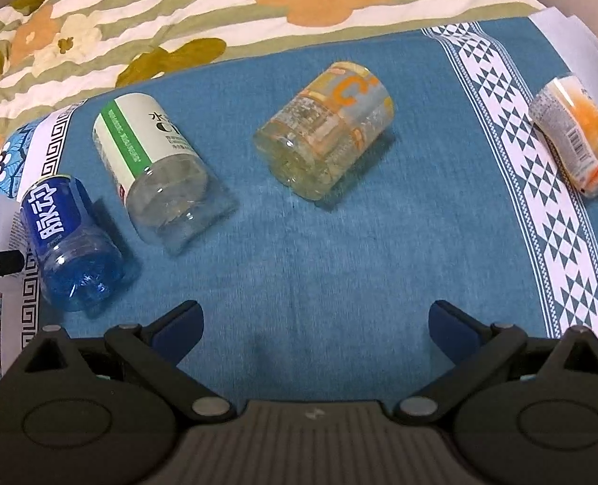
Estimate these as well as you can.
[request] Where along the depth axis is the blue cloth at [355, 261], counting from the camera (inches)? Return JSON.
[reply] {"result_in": 8.9}
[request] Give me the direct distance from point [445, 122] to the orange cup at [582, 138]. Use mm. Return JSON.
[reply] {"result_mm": 111}
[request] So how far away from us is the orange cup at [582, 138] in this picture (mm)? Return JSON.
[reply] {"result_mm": 181}
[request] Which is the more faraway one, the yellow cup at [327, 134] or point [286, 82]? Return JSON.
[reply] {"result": "point [286, 82]"}
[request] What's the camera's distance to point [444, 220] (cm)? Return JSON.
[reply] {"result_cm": 22.5}
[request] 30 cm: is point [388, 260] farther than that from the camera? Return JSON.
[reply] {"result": false}
